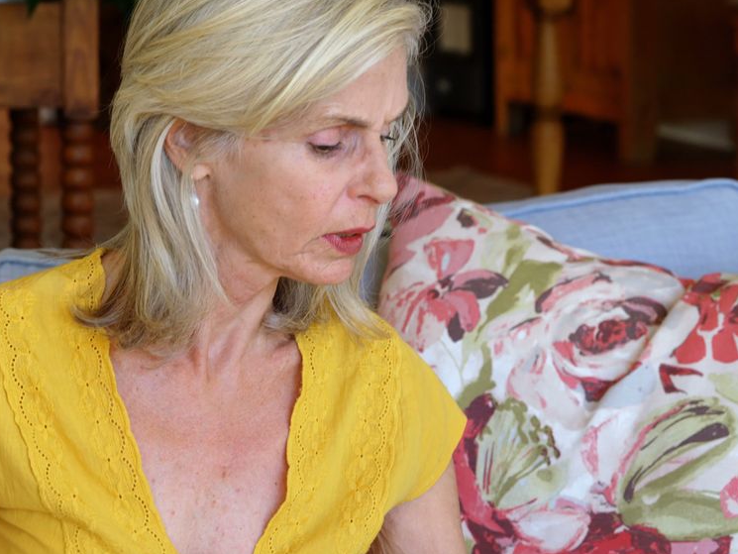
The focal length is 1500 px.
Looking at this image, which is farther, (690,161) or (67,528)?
(690,161)

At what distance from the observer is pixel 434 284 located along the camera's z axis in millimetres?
1646

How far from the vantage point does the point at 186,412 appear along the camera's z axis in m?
1.36

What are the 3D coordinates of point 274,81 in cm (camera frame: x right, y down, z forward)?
(-7, -15, 118)

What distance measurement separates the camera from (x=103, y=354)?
4.38 ft

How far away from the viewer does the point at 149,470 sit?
1.32m

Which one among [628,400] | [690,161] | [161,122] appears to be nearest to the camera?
[161,122]

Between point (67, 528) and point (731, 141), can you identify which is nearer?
point (67, 528)

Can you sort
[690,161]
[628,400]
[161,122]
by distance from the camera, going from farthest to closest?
[690,161]
[628,400]
[161,122]

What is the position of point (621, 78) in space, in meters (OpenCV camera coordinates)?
(1.02, -0.80, 6.10)

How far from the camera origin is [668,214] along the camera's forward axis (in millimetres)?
1864

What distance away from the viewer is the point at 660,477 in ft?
4.73

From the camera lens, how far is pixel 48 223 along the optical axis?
4.99 m

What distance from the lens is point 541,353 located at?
5.09 feet

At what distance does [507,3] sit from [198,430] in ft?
18.1

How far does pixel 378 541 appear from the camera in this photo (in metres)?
1.47

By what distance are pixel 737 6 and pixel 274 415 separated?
420cm

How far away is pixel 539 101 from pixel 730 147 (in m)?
2.44

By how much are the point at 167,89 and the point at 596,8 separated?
5181mm

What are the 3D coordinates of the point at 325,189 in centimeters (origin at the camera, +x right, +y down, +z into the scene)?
(-4, -7, 124)

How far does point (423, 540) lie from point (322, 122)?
452 mm

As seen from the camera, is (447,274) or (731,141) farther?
(731,141)

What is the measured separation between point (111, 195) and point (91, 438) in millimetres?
4272
